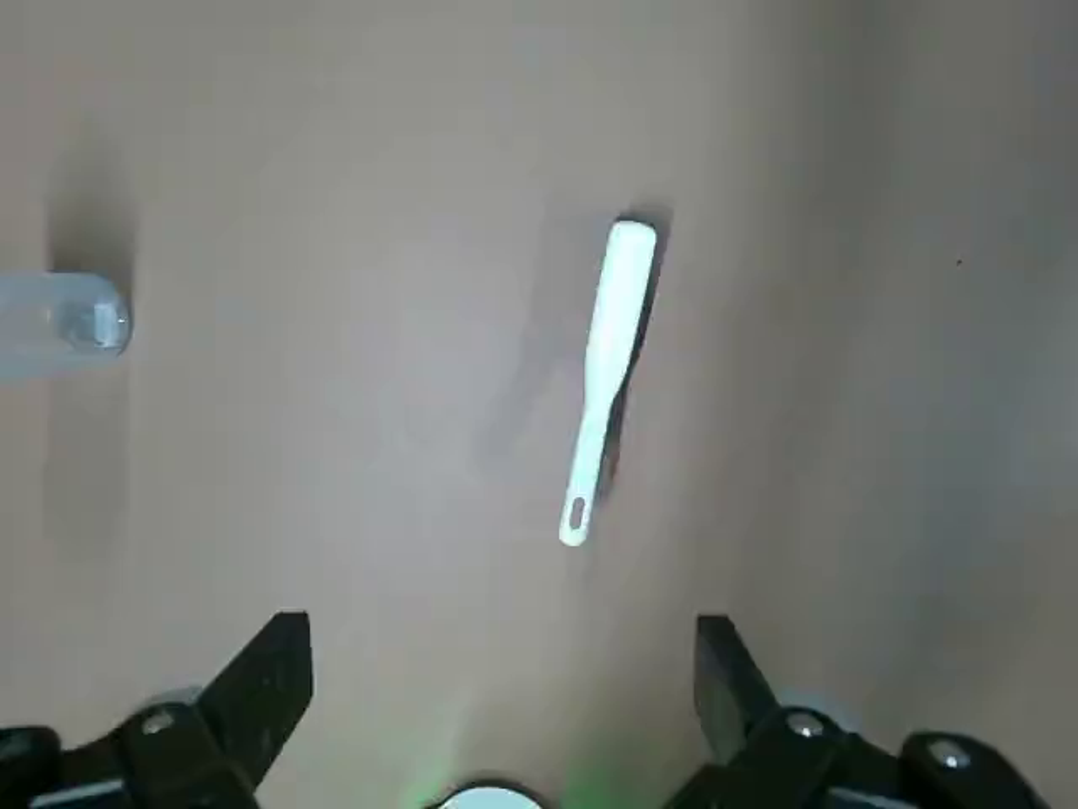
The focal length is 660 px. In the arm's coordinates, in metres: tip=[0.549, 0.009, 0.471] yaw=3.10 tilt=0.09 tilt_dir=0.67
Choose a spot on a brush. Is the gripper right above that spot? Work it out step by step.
Brush: at (607, 378)
Spot straight below the gripper: (575, 375)
Gap right in the picture ≈ 0.028 m
Gap up in the picture ≈ 0.004 m
Picture right, in the arm's axes = (cos(yaw), sin(yaw)) = (cos(3.10), sin(3.10)) = (-0.999, 0.042)
Picture up, in the arm's axes = (-sin(yaw), cos(yaw)) = (-0.042, -0.999)
Move = gap right * picture right + gap up * picture up = 0.028 * (-0.999, 0.042) + 0.004 * (-0.042, -0.999) = (-0.028, -0.003) m
New position = tip + move = (0.549, 0.009) + (-0.028, -0.003) = (0.521, 0.006) m
Distance to move = sqrt((-0.028)^2 + (-0.003)^2) = 0.028 m
Lined up (within 0.02 m)? 0.028 >= 0.02, so no
